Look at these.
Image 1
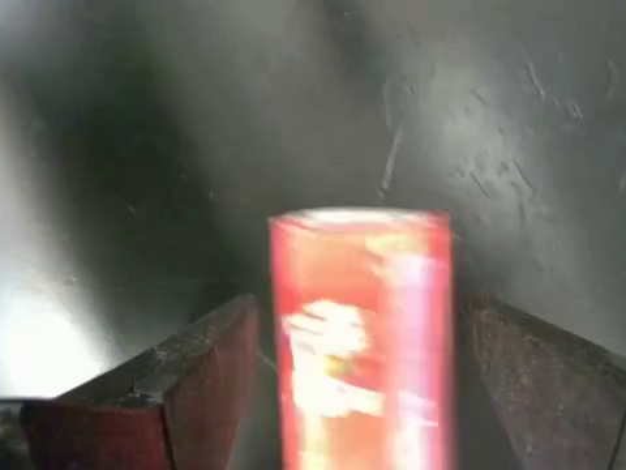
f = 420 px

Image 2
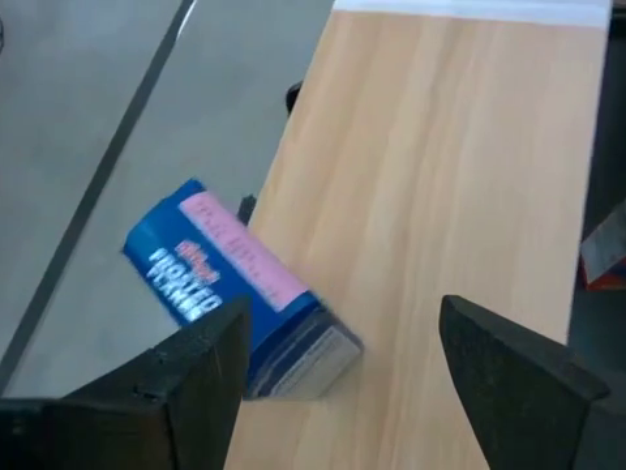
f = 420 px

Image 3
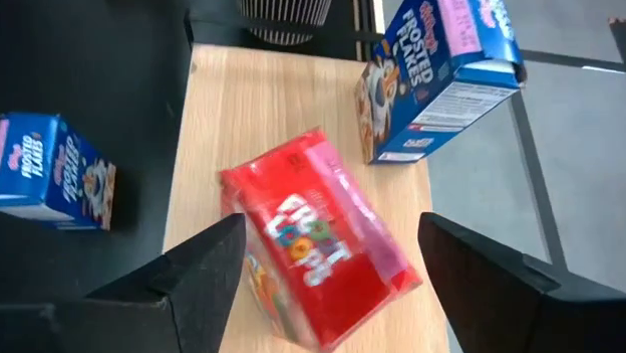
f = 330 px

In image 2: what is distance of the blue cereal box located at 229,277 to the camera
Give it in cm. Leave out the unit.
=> 14.4
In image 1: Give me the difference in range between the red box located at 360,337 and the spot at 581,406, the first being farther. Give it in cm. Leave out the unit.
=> 3.7
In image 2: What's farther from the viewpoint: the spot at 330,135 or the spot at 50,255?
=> spot at 50,255
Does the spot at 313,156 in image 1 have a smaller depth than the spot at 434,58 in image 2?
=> yes
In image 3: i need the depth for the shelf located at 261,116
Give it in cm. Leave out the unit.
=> 26.5
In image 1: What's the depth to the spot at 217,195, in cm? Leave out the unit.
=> 24.7
